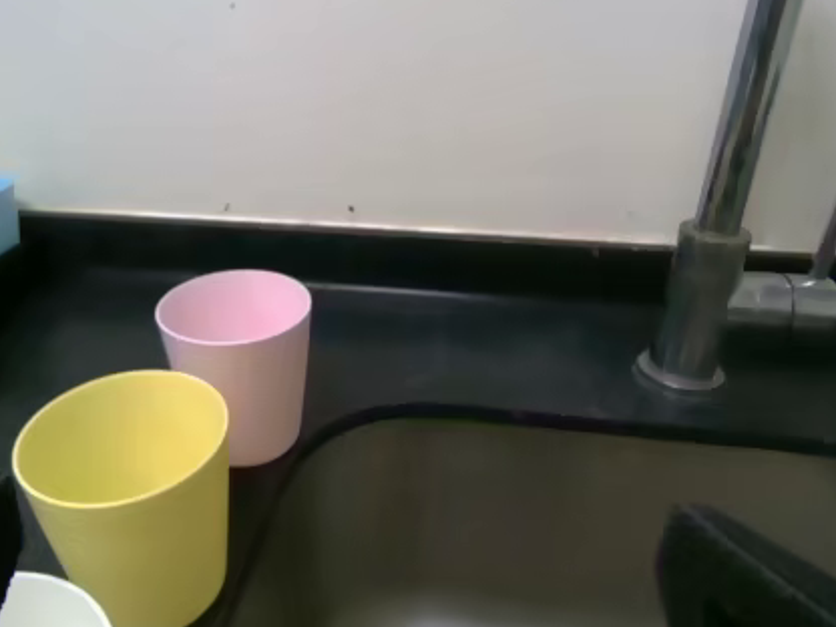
[request] Are my finger tips less than 9 cm off from the yellow cup at x=121, y=457?
[reply] no
[request] Are the jaws nearer the pink cup at x=232, y=316 or the faucet?
[reply] the pink cup
